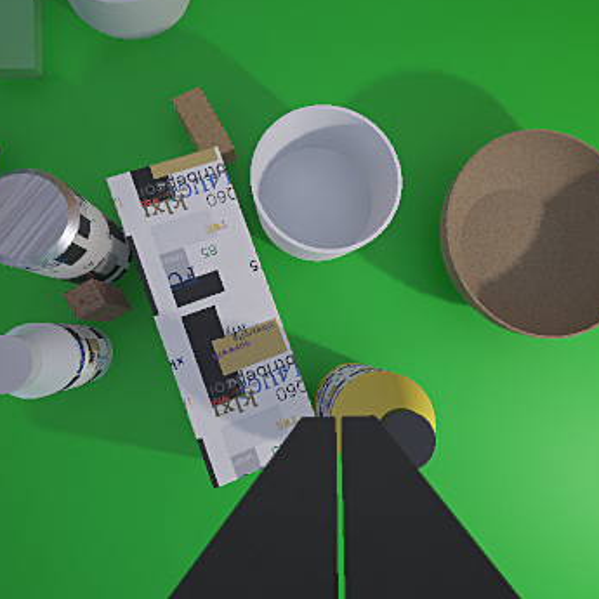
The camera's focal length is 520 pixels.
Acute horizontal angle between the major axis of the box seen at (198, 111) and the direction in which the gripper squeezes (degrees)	61
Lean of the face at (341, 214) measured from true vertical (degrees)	90
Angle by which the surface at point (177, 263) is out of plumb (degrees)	90
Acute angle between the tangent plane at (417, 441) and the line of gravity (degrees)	90
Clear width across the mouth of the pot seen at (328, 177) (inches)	4.0
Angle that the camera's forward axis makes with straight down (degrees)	6
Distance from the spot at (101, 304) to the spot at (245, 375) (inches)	4.0
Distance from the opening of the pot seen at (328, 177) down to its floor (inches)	2.7
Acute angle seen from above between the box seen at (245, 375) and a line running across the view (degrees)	70
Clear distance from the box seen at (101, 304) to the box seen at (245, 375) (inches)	0.9
